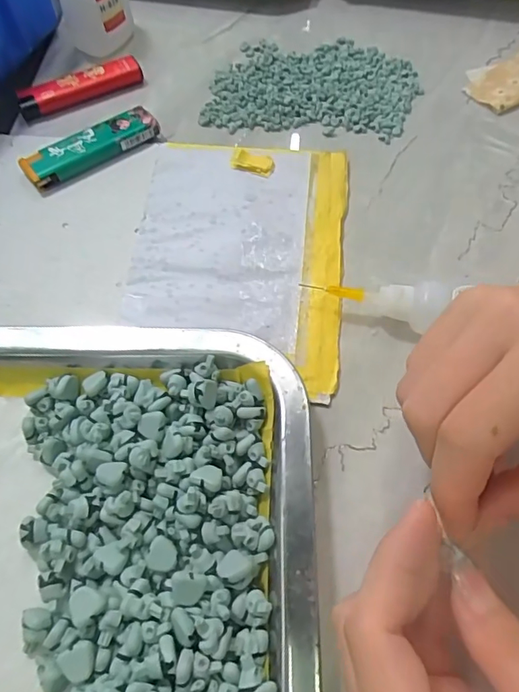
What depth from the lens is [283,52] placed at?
0.34m

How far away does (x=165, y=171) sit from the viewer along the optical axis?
0.948ft

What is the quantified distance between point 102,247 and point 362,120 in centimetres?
17.4

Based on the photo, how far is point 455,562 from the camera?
0.17 meters

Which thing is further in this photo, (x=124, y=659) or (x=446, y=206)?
(x=446, y=206)

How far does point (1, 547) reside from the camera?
0.660ft

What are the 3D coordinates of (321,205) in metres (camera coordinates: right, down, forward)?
(0.034, -0.077, 0.276)

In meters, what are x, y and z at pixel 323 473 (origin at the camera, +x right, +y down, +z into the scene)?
(0.027, 0.055, 0.217)

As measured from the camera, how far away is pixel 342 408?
228mm

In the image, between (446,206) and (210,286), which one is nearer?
(210,286)

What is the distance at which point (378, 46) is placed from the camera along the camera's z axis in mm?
341

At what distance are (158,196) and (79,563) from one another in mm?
189

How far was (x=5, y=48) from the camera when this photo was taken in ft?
1.05

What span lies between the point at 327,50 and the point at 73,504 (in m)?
0.32

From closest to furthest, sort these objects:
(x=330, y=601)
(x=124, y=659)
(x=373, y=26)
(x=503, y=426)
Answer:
(x=503, y=426)
(x=124, y=659)
(x=330, y=601)
(x=373, y=26)

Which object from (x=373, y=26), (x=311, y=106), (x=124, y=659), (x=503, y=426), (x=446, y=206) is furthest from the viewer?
(x=373, y=26)

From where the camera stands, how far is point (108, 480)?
0.19m

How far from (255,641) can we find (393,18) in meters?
0.40

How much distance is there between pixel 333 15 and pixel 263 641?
0.40m

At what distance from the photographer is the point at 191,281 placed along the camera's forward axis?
0.837 feet

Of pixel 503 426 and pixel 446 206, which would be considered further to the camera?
pixel 446 206

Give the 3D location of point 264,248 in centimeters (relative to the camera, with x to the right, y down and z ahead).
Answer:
(0.3, -5.1, 26.3)

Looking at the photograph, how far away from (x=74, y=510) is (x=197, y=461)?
0.05 m
